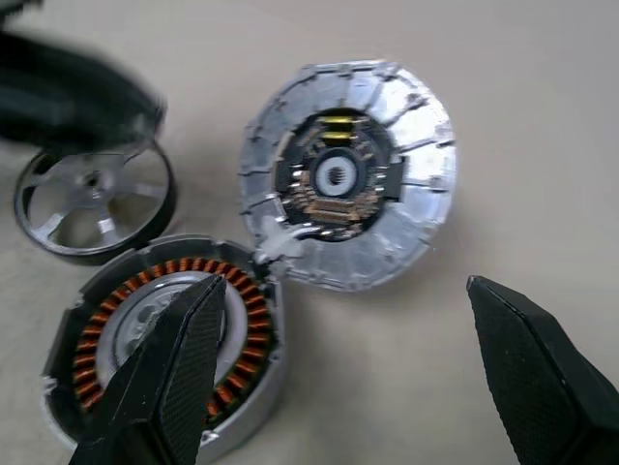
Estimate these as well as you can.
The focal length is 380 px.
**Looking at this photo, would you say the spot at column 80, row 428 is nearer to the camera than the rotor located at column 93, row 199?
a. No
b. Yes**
b

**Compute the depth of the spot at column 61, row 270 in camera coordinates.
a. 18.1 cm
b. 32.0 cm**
a

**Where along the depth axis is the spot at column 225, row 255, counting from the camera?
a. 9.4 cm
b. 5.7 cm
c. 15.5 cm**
c

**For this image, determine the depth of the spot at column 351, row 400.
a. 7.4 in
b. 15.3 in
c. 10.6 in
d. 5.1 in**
d

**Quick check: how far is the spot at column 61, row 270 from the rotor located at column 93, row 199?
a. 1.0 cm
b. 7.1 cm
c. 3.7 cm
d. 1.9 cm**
c

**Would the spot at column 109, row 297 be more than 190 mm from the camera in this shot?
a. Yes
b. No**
b

